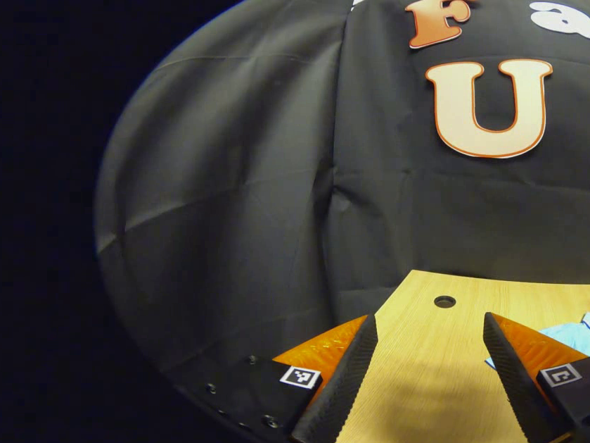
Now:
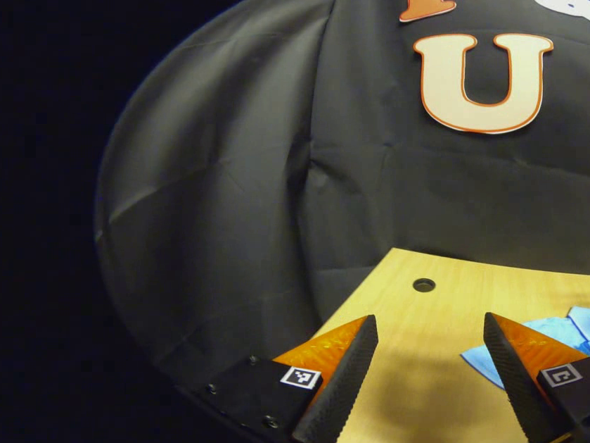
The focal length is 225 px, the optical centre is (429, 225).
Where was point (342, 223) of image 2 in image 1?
[363, 246]
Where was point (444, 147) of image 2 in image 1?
[458, 172]
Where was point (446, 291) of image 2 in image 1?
[465, 306]
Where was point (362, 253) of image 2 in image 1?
[384, 274]
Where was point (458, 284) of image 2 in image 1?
[476, 299]
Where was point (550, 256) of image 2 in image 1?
[561, 268]
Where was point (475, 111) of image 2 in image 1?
[485, 138]
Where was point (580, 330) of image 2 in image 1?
out of view
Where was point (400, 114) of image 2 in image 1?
[416, 142]
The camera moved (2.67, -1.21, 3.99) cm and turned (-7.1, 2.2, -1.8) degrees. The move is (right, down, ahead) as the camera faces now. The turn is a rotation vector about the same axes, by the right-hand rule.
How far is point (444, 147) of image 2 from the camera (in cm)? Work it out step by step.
Match in image 1: (458, 172)
Lens distortion: too large to triangulate
Estimated depth ≈ 51.7 cm
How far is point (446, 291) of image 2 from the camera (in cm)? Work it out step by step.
Match in image 1: (465, 306)
Lens distortion: too large to triangulate
Estimated depth ≈ 53.1 cm
